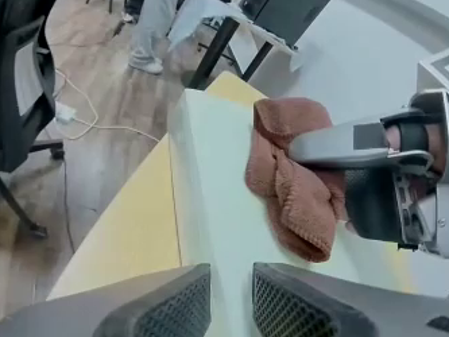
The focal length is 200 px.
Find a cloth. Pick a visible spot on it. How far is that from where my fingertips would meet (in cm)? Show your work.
Where the fingertips would meet: at (244, 257), depth ≈ 11.0 cm
Cloth: at (305, 200), depth ≈ 13.6 cm
Ahead = object depth - fingertip depth = 13.6 - 11.0 = 2.6 cm
Right of the fingertips ≈ 4.4 cm
Down from the fingertips ≈ -2.8 cm
Distance = √(ahead² + right² + down²) = √(2.6² + 4.4² + (-2.8)²) = 5.8 cm
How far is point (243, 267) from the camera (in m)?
0.125
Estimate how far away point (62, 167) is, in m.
0.782
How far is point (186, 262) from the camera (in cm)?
13.9
